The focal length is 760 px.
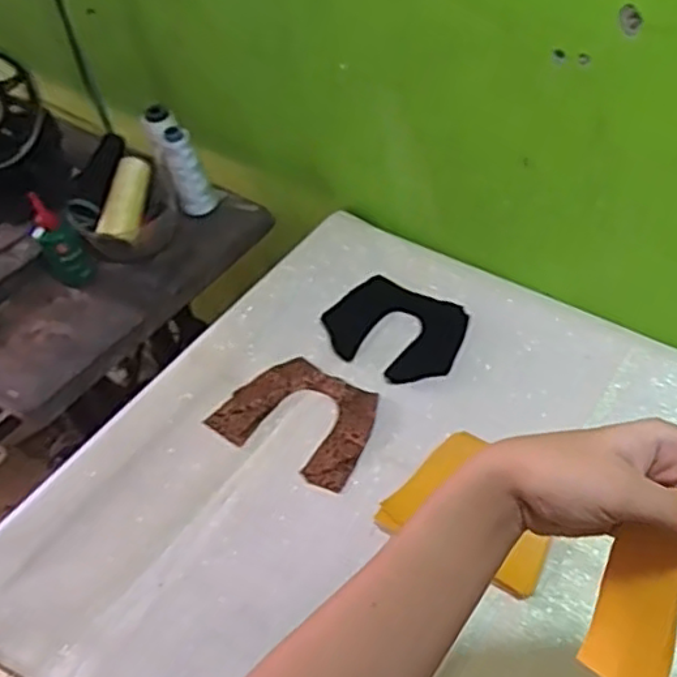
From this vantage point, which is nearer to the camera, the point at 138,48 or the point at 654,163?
the point at 654,163

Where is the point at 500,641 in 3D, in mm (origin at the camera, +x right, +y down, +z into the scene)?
(140, 258, 619)

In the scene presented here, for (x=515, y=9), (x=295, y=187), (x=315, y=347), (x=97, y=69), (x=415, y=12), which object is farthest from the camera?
(x=97, y=69)

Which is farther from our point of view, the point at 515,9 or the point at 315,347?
the point at 315,347

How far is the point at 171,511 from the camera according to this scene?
76.6 cm

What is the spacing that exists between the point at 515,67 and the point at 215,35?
424 mm

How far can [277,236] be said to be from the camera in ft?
3.52

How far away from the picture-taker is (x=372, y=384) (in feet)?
2.73

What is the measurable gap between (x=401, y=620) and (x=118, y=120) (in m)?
1.03

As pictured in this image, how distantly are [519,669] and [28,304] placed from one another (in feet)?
2.39

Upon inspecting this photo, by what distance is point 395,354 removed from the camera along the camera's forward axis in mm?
856

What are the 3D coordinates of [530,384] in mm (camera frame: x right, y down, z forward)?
(213, 51, 807)

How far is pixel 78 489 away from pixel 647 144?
63.5 cm

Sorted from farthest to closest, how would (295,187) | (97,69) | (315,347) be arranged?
(97,69), (295,187), (315,347)

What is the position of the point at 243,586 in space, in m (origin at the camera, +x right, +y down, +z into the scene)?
(-0.079, 0.226, 0.705)

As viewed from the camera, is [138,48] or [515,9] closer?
[515,9]

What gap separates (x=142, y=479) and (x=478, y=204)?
45.9 cm

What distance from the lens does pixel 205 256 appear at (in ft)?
3.41

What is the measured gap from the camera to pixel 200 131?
3.486 ft

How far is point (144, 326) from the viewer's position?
965 millimetres

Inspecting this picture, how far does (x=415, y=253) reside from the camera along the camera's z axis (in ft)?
3.07

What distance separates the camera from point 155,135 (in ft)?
3.38

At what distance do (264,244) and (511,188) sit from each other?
378 mm
